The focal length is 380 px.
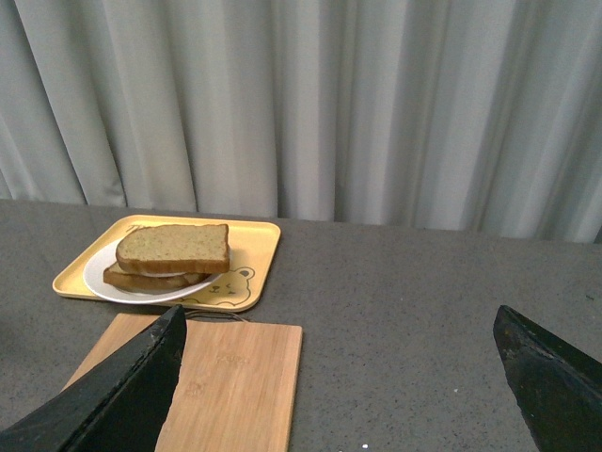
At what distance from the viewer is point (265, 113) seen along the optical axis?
2.083ft

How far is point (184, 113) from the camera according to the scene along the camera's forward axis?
653 mm

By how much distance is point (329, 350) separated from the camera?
0.442 metres

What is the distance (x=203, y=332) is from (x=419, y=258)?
35.3 centimetres

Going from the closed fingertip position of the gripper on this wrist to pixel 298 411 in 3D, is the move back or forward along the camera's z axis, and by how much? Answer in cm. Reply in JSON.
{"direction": "forward", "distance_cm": 27.4}

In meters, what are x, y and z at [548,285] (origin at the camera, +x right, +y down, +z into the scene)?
(0.360, 0.080, 0.541)

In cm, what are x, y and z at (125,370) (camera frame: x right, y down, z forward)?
(-3.4, 2.7, 7.2)

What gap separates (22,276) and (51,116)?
29.5cm

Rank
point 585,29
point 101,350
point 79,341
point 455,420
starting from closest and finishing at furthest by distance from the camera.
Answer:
point 455,420 < point 101,350 < point 79,341 < point 585,29

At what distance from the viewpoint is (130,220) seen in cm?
70.6

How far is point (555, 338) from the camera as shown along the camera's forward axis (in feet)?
0.282

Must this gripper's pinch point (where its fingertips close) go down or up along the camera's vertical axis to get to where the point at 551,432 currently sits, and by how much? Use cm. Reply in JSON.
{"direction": "down", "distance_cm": 2.0}

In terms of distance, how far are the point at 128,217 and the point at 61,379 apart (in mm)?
356

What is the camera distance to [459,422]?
36.5cm

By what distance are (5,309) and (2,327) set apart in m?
0.038

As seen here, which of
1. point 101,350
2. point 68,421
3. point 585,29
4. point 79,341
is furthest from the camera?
point 585,29

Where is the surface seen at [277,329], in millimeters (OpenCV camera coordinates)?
(-30, 119, 453)

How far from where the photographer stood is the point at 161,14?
1.840 ft

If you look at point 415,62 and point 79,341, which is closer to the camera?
point 79,341

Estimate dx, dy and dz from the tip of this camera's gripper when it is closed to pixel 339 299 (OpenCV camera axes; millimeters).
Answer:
(44, 73, 420)

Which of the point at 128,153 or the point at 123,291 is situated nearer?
the point at 123,291

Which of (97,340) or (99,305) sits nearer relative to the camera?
(97,340)

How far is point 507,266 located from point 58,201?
859mm

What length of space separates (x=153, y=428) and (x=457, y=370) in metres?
0.408

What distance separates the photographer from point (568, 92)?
0.546 meters

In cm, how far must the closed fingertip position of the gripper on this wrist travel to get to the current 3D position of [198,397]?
32.7

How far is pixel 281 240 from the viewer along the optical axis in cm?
65.3
